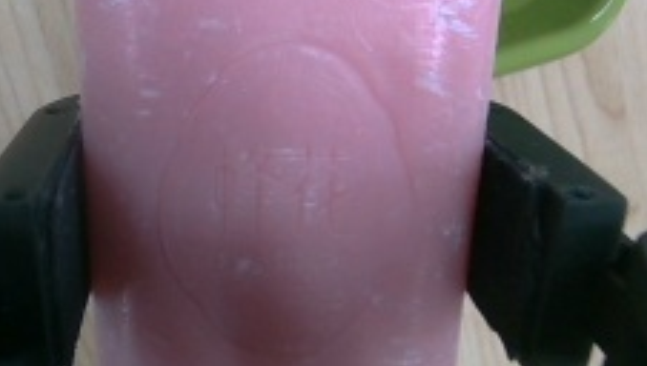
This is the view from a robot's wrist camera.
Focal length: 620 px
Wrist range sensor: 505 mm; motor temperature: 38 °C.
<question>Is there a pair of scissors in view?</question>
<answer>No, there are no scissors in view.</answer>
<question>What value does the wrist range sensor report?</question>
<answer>The wrist range sensor reports 505 mm.</answer>
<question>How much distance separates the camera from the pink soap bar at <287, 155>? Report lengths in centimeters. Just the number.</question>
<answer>6.5</answer>
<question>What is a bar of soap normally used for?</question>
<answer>It is normally used with water for washing hands or the body.</answer>
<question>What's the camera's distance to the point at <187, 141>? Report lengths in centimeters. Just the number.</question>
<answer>6.4</answer>
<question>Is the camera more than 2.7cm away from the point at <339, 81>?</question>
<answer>yes</answer>
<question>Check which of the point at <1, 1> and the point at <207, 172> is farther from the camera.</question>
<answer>point at <1, 1></answer>
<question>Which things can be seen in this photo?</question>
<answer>There is a pink bar that looks like soap, part of a green object, two black gripper jaws and a light wood-look surface.</answer>
